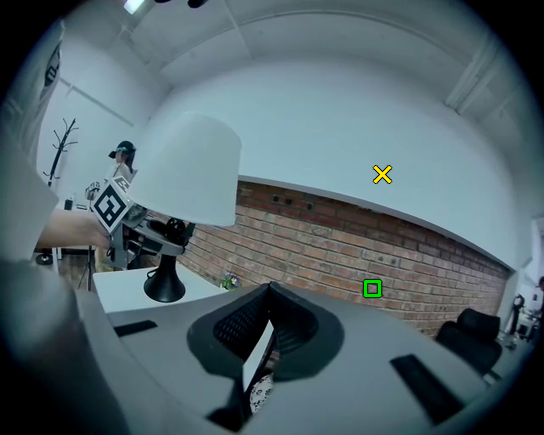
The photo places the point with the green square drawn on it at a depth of 52 cm.
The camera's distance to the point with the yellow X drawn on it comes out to 47 cm.
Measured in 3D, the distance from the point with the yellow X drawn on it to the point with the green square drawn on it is 57 cm.
